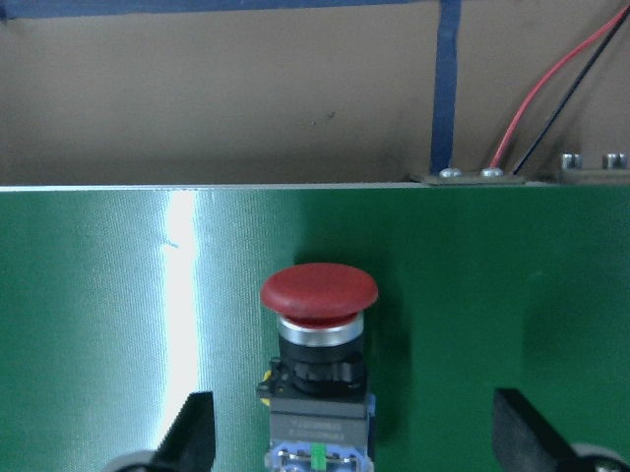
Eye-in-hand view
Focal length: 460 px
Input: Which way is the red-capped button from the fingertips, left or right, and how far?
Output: Left: 1.1 cm
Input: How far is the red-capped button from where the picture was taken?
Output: 14.9 cm
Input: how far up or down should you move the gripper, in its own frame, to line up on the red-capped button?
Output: Up: 4.0 cm
